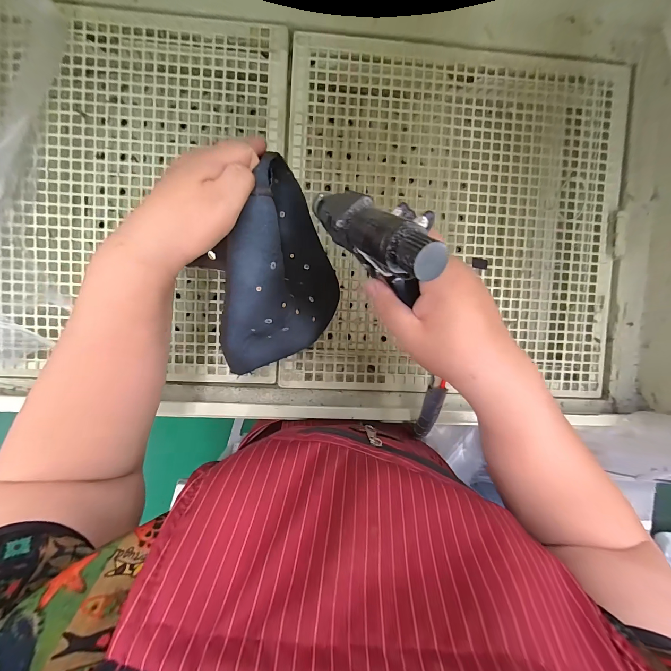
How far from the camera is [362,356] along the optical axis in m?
0.41

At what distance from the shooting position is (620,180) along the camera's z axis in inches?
16.43

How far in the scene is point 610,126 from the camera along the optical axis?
0.41 m

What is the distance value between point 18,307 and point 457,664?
53.7cm

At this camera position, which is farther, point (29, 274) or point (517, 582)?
point (29, 274)

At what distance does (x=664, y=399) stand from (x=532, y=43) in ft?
1.61

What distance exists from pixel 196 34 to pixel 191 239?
13.55 inches

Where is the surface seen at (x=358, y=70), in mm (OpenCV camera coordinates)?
(29, -332, 387)

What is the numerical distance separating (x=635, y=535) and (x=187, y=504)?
0.31 metres

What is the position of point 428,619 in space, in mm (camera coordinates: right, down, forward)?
(44, 135, 147)

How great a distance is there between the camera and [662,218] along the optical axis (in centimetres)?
40.2

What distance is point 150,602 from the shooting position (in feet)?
0.47

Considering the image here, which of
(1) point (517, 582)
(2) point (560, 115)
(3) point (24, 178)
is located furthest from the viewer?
(2) point (560, 115)

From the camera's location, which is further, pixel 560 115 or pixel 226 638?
pixel 560 115

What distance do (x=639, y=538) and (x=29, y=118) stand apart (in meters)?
0.71

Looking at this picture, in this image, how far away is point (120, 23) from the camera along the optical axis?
1.205ft

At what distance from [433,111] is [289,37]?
0.659 ft

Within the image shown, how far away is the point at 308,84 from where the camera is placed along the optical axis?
15.17 inches

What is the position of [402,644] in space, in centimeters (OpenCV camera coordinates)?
(3.0, 13.7, 13.7)

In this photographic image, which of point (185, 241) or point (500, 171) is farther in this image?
point (500, 171)

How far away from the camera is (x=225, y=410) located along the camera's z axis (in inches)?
14.39

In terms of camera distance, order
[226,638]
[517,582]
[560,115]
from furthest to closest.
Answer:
[560,115] > [517,582] > [226,638]

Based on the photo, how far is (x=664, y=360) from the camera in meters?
0.40
